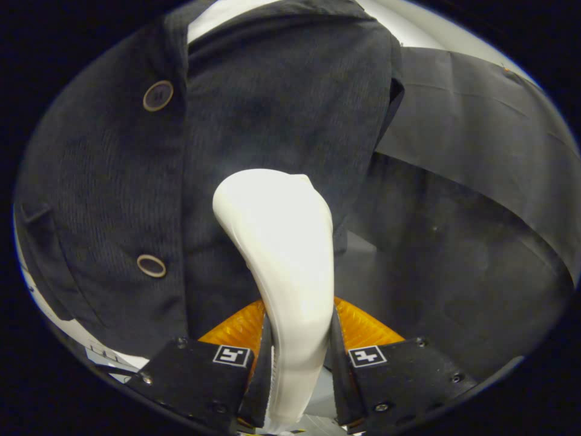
Q1. Taking the spot at <229, 363> as the reference, how far behind it is the white garment steamer at <281, 254> in depth, in inches?
A1. 2.0 inches farther.

Q2. Now find how far the spot at <301, 301> is from the white garment steamer at <281, 254>. (in inches)
A2. approx 1.3 inches

Q3. Which one is deeper in the image, the spot at <187, 353> or the spot at <307, 309>?
A3. The spot at <307, 309> is the more distant one.

Q4. How far is the spot at <229, 363> away from the spot at <187, 353>, in inches?
A4. It comes to 0.8 inches.

Q5. how far between the spot at <307, 309> and the spot at <353, 354>
(in inches)
A5. Just about 1.7 inches.

Q6. Would the spot at <223, 354> be more than 4 inches from the camera in this shot?
A6. No

Q7. The spot at <353, 354> — depth, in inches?
A7. The camera is 2.4 inches from the spot at <353, 354>.

